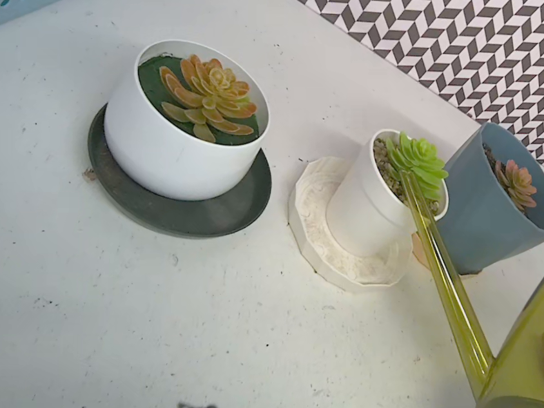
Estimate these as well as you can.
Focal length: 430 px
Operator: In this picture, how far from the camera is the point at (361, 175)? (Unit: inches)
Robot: ~14.5 in
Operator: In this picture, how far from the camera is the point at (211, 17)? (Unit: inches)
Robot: ~20.0 in
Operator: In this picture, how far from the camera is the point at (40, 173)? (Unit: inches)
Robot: ~13.0 in
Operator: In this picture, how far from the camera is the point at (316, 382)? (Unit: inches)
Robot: ~13.4 in
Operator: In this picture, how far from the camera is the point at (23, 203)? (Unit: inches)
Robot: ~12.4 in
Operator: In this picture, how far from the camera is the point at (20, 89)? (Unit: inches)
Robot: ~14.0 in
